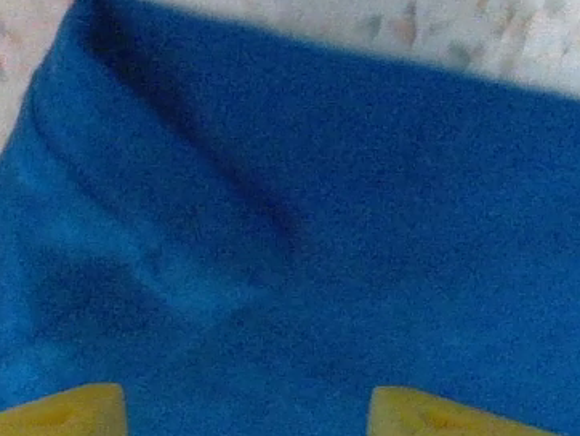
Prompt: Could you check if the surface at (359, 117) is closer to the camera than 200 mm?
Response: Yes.

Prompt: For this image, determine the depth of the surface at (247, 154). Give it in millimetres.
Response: 102 mm.

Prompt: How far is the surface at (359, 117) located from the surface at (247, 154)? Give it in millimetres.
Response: 19 mm.

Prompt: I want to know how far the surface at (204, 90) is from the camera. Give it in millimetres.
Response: 99 mm.

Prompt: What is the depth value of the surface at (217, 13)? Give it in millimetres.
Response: 97 mm.

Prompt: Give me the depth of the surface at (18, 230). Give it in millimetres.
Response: 109 mm.

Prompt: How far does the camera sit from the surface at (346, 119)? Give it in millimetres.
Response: 100 mm.

